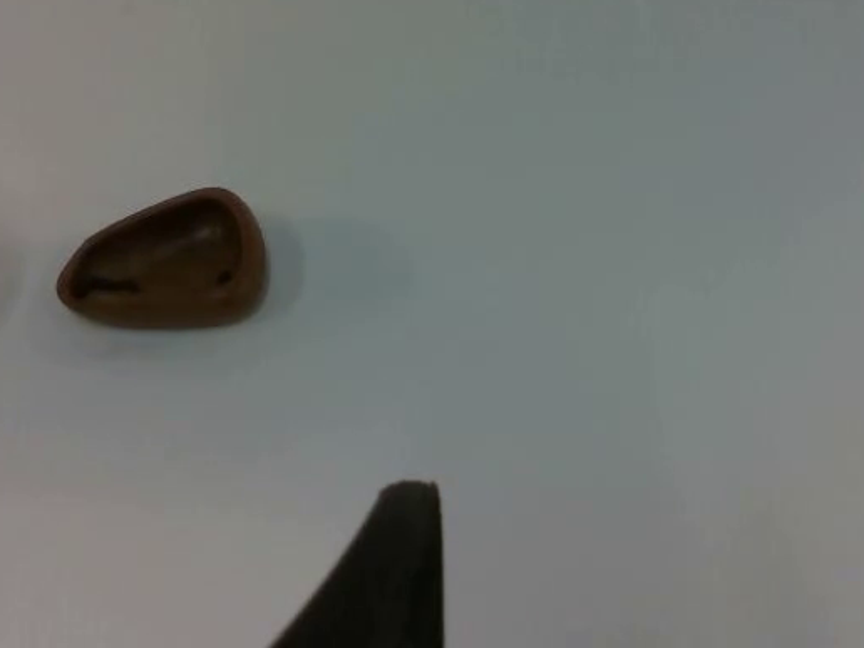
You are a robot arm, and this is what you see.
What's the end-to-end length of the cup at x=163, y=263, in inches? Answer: roughly 3.8 in
